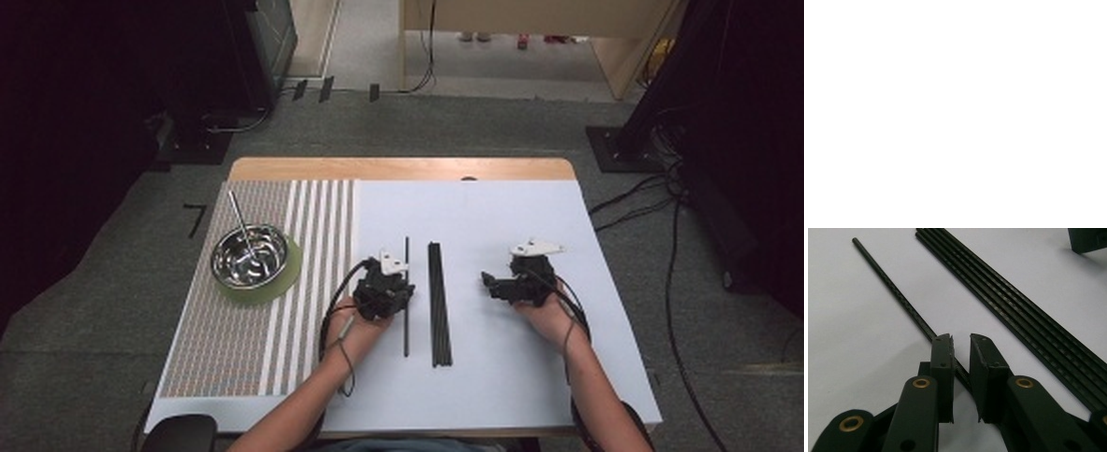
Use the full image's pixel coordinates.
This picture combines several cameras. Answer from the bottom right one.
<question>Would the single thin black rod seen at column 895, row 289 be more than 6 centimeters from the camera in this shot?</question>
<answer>yep</answer>
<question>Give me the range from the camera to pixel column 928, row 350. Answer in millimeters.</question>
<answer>The camera is 116 millimeters from pixel column 928, row 350.</answer>
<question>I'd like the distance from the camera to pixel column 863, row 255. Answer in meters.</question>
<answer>It's 0.140 meters away.</answer>
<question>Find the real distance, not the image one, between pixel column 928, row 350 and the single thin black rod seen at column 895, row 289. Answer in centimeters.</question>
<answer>Approximately 4.8 centimeters.</answer>
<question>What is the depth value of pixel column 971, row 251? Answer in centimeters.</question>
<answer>15.8 centimeters or so.</answer>
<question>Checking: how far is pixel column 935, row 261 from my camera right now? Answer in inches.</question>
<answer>It's 5.8 inches away.</answer>
